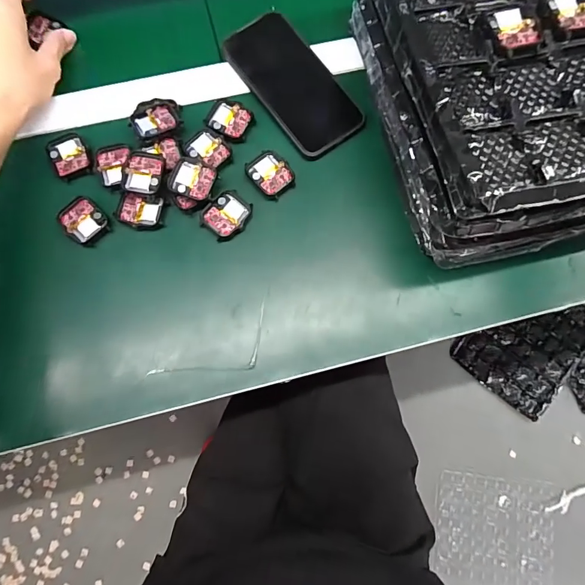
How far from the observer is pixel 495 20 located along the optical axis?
0.322 meters

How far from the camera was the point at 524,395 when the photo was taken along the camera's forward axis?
1.069m

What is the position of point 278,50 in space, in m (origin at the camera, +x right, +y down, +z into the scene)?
(-0.014, -0.249, 0.427)

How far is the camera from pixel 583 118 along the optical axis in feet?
0.984

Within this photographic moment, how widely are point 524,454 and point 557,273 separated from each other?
83.0cm

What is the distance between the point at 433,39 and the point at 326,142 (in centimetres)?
13.3

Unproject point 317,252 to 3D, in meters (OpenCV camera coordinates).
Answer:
(0.024, -0.040, 0.406)

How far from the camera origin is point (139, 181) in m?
0.398

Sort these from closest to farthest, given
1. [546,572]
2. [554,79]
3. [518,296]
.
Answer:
[554,79], [518,296], [546,572]

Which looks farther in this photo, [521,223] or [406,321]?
[406,321]

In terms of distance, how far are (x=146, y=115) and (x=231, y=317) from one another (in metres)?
0.221

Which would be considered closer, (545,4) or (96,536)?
(545,4)

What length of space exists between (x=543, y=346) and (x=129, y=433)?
1088mm

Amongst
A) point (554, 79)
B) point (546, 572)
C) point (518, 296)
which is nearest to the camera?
point (554, 79)

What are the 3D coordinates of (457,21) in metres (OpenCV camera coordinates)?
(0.130, -0.214, 0.329)

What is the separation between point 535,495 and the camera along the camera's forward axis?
3.333 ft

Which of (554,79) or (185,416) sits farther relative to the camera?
(185,416)

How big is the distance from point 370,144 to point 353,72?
8.3 centimetres

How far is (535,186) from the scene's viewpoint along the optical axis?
275 mm

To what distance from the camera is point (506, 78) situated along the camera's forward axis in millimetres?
315

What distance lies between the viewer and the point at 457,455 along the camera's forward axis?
1.044m

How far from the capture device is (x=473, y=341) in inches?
43.16

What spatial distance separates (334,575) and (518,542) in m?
0.778
